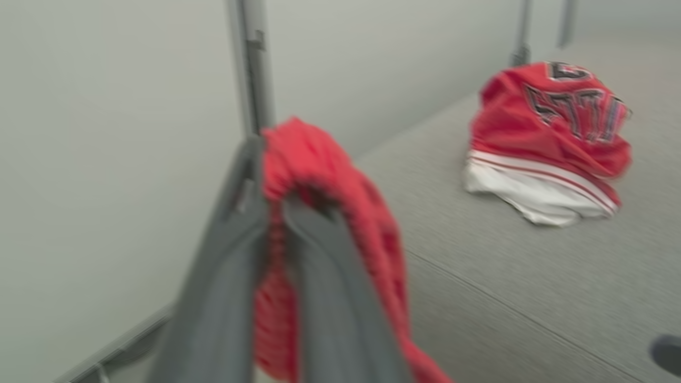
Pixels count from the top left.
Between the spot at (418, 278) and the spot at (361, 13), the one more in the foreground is the spot at (418, 278).
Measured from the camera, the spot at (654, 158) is 0.60 meters away.
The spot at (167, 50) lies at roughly 0.63 meters from the camera.
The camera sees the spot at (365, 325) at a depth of 0.07 meters.
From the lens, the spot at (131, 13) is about 0.57 meters away.
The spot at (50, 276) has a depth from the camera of 0.62 meters.
